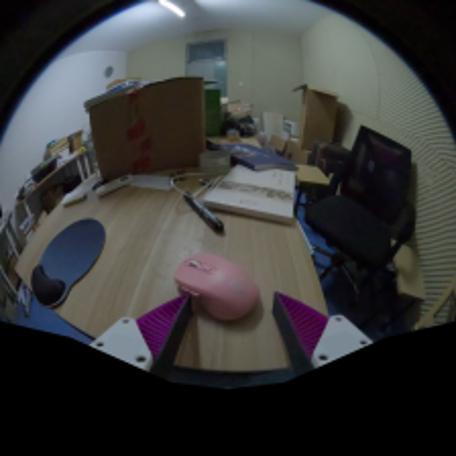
Teleop here, how wide is the pink mouse seen at column 218, row 288 so I can set the jaws?
Answer: 5.7 centimetres
Along the viewing direction, how far away is the pink mouse seen at column 218, row 288?
Answer: 16.9 centimetres
Estimate depth: the wooden table seen at column 143, row 235.
Answer: 29.8 centimetres
